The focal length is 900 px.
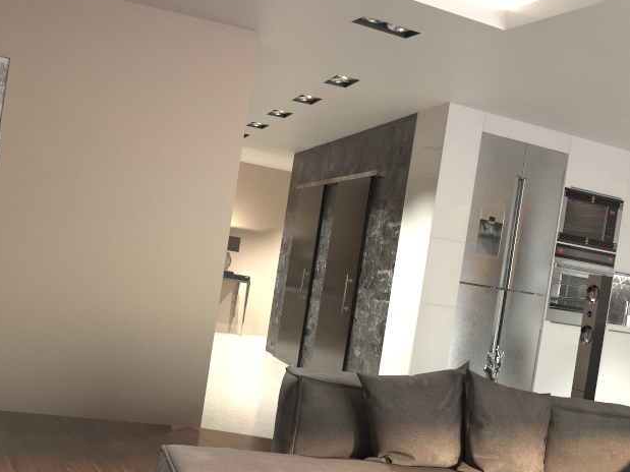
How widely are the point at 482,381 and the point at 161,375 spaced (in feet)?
8.98

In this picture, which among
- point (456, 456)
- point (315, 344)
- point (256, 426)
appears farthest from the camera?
point (315, 344)

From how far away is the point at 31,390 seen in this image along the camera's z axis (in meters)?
5.34

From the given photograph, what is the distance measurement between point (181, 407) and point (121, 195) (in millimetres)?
1348

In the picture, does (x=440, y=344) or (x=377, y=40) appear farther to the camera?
(x=440, y=344)

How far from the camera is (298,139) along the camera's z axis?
1008 cm

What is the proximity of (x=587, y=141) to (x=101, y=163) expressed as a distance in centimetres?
405

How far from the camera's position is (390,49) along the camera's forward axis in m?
5.57

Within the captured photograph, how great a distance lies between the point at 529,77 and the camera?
224 inches

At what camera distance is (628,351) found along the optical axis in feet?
25.1

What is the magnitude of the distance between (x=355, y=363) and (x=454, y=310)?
1.37 m

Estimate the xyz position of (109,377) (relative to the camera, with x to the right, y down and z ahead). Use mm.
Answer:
(-1239, 860, 5455)

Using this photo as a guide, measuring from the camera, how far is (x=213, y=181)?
5619mm

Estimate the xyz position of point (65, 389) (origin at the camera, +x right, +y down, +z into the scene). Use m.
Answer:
(-1.48, 0.91, 5.39)

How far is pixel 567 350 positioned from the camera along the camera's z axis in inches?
290

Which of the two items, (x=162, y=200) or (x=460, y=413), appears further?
(x=162, y=200)

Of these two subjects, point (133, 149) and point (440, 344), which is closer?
point (133, 149)

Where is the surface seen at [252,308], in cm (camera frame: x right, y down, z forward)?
(-92, 108, 1332)

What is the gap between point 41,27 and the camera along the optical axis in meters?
5.36

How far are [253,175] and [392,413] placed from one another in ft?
33.6

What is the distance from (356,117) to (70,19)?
128 inches

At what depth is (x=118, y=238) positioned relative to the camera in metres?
5.47

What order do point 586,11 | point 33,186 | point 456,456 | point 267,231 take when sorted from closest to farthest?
1. point 456,456
2. point 586,11
3. point 33,186
4. point 267,231
